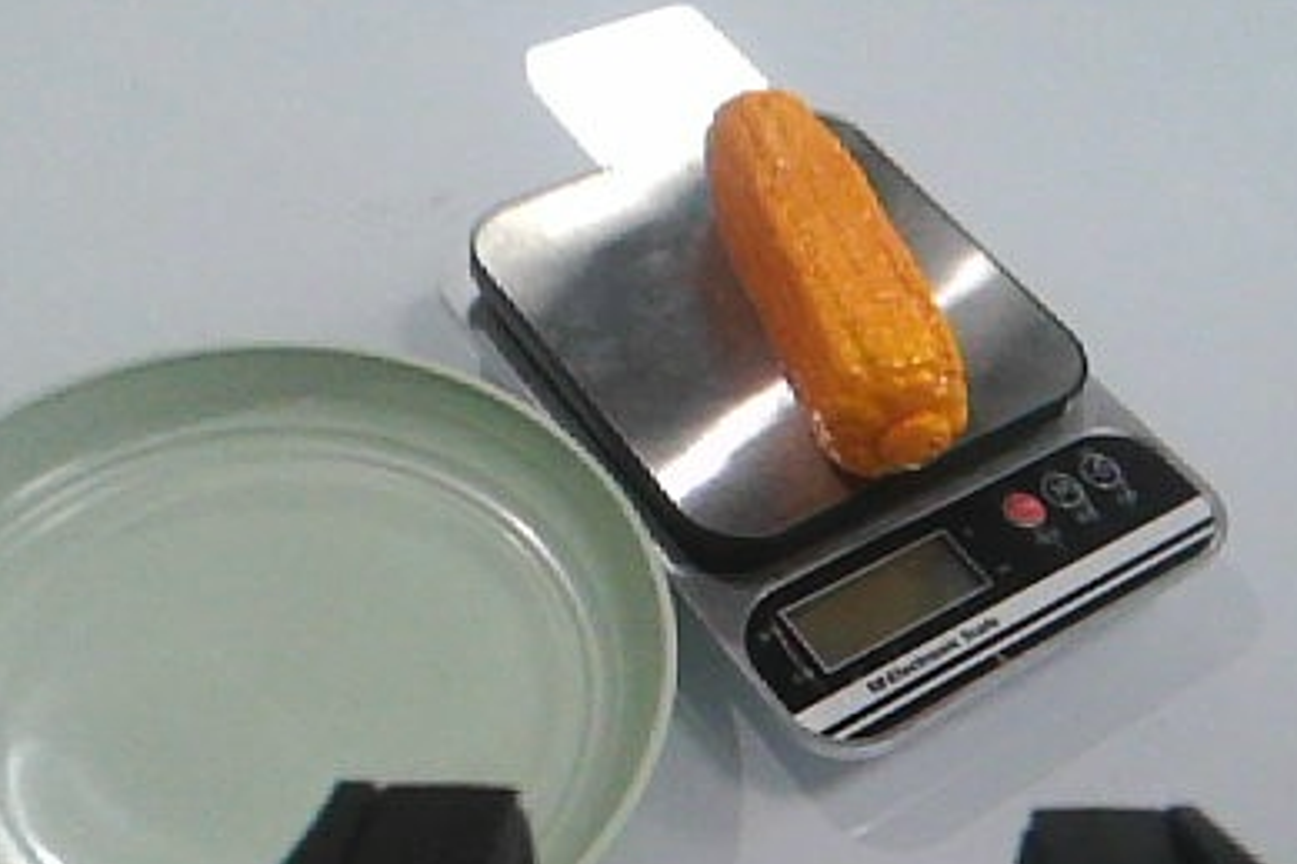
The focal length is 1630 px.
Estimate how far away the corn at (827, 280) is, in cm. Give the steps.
Physical size ≈ 4.3 cm
Edges: (756, 316), (903, 244)
Size in the image = sqrt((903 - 756)^2 + (316 - 244)^2) = 164 px
Distance = focal length * physical size / size in the image = 1630 * 4.3 / 164 = 42.7 cm
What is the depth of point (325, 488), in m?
0.44
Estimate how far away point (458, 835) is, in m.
0.11
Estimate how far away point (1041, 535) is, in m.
0.44
